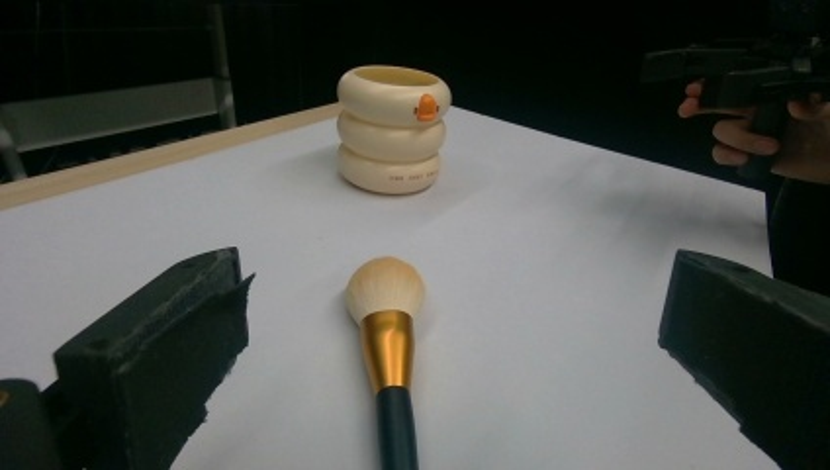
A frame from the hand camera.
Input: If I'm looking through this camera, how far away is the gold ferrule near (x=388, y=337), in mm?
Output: Depth: 218 millimetres.
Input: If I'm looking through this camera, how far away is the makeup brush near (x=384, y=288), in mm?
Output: Depth: 241 millimetres.
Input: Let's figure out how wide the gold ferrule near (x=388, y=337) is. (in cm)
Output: Around 2.5 centimetres across.
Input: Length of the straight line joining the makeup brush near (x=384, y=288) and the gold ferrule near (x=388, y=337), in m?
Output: Best guess: 0.032 metres.
